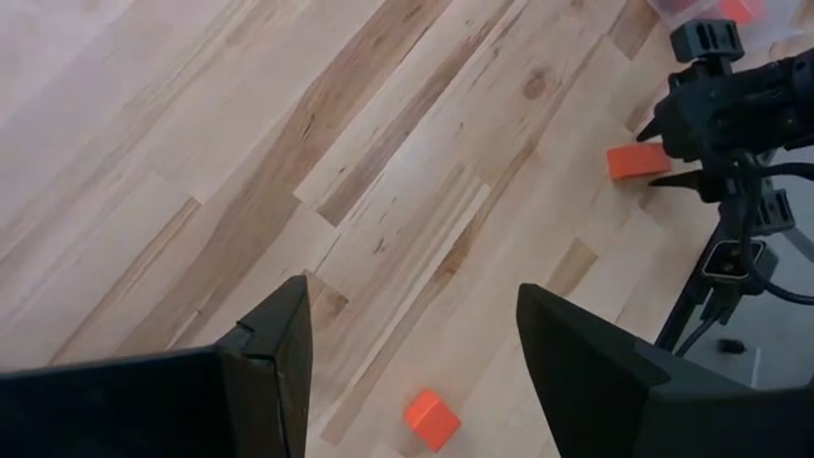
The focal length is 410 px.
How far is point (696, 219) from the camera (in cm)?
42.5
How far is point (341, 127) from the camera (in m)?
0.335
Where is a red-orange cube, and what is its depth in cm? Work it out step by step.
Pixel: (430, 419)
Endpoints: (416, 434), (447, 405)
Size in pixels = √((447 − 416)² + (434 − 405)²) = 42 px
True size ≈ 3.1 cm
Distance from the camera = focal length × true size ÷ size in pixels = 410 × 3.1 ÷ 42 = 30.3 cm
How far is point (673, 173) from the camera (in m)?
0.416
